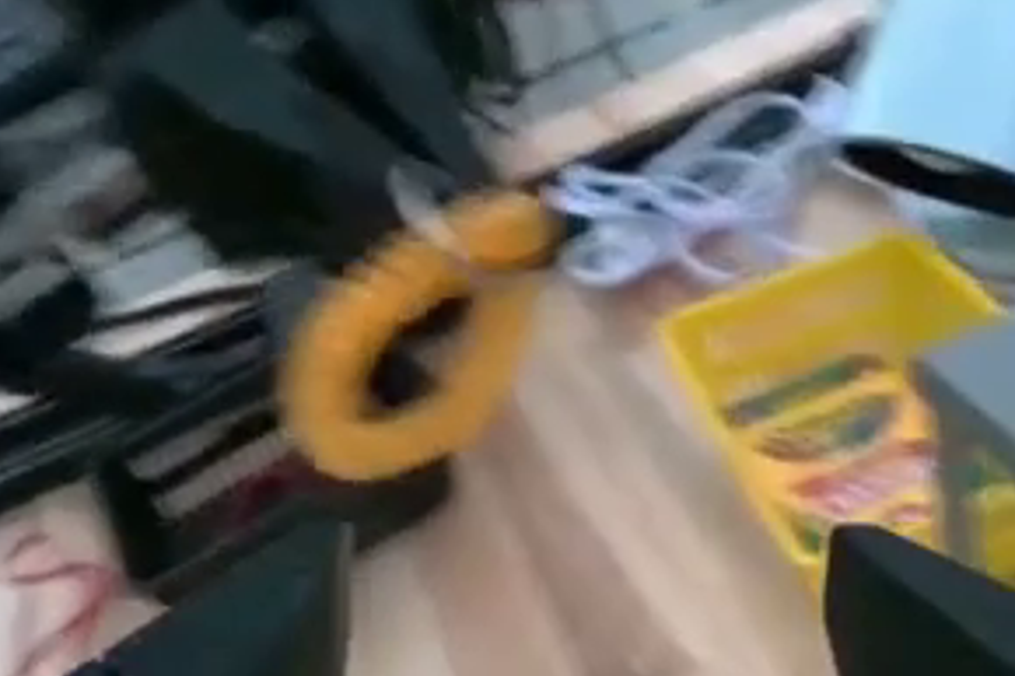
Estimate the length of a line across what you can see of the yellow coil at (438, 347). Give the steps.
Real size ≈ 3.6 cm
Opposite edges: (370, 261), (492, 414)
Apparent size = √((492 − 370)² + (414 − 261)²) = 196 px
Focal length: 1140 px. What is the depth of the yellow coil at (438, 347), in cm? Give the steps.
Depth = focal length × real size / apparent size = 1140 × 3.6 / 196 = 20.9 cm
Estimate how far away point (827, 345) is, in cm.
47.6
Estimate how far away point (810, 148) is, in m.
0.621
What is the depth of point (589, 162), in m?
0.683
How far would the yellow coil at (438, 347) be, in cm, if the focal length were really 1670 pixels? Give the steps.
Depth = focal length × real size / apparent size = 1670 × 3.6 / 196 = 30.7 cm
